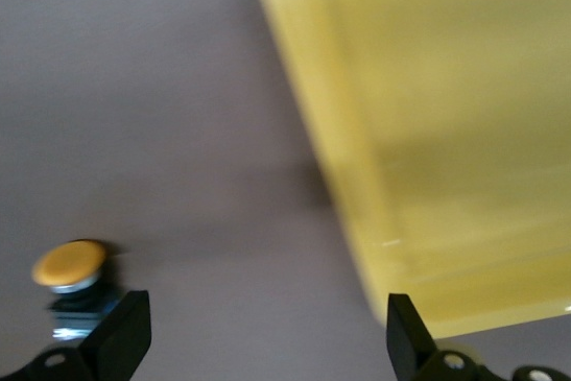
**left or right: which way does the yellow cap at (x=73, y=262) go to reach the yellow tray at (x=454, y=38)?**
right

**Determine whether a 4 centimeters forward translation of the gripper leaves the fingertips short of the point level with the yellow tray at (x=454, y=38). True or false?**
true

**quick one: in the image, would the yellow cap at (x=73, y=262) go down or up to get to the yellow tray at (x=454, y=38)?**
up

